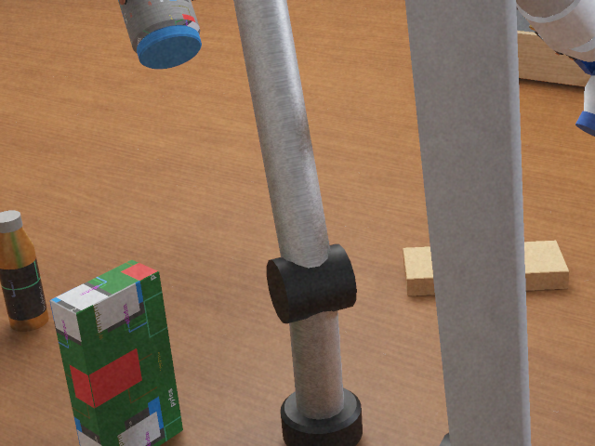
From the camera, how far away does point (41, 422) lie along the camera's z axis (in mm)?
1009

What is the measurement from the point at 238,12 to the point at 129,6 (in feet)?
1.32

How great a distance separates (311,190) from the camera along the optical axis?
2.810 feet

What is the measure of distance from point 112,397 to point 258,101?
290 millimetres

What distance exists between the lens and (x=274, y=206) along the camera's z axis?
863 millimetres

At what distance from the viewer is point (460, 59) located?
0.47 meters

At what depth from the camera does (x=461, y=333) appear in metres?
0.57

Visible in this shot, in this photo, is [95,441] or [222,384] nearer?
[95,441]

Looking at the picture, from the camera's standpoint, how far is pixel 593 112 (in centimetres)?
92.0

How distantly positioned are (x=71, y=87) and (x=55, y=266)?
746mm

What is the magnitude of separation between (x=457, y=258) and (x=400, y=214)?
833mm

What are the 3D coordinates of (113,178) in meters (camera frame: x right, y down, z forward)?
(-0.277, -0.067, 1.550)

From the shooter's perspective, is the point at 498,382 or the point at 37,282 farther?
the point at 37,282

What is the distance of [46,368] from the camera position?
1095mm

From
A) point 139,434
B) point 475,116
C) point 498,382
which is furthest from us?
point 139,434

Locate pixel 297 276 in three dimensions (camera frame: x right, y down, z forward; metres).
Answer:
(0.000, 0.045, 0.855)

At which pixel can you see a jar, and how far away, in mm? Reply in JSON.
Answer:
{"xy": [162, 32], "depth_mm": 1180}

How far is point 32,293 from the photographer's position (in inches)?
45.31
